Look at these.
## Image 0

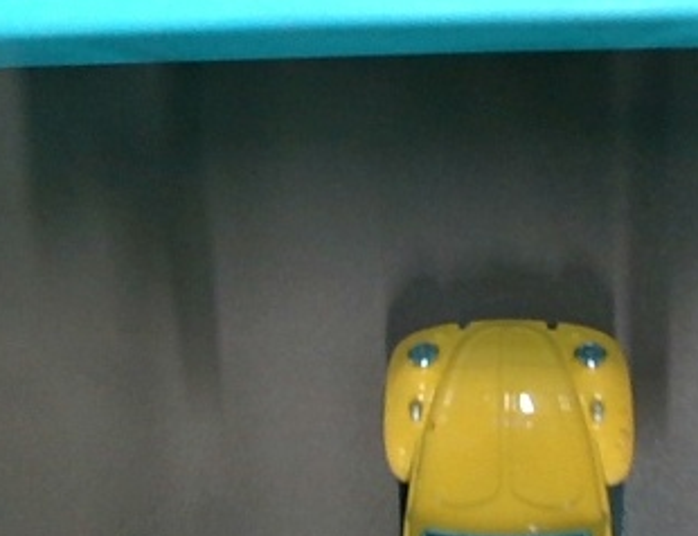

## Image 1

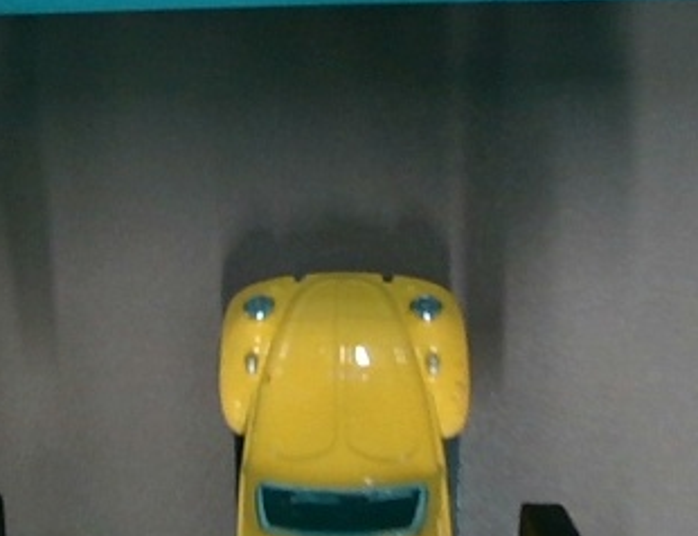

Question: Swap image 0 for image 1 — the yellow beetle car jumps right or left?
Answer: Left

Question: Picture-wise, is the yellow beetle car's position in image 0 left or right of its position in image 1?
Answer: Right

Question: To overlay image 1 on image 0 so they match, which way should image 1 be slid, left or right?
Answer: Right

